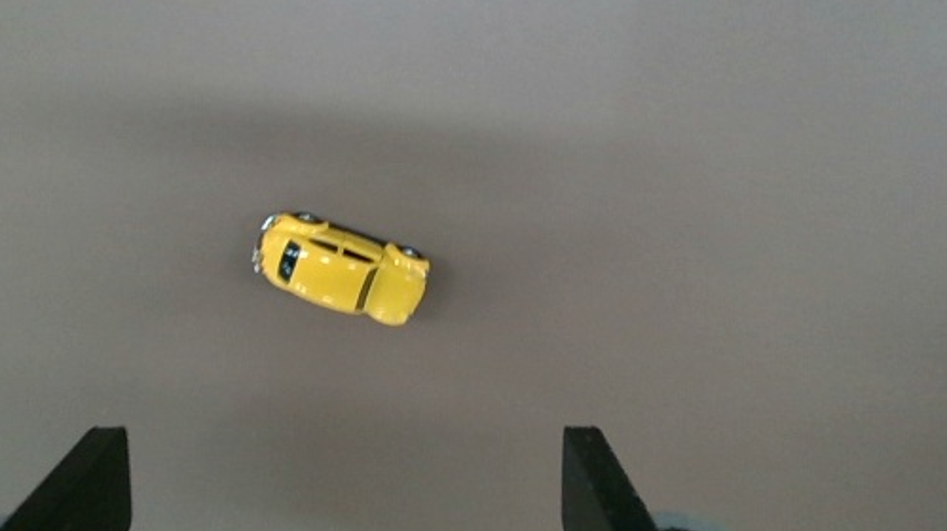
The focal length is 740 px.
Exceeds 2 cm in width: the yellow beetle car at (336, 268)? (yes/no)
Yes.
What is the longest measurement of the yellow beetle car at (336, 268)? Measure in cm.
10.7 cm.
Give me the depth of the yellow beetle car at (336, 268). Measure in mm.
442 mm, roughly.
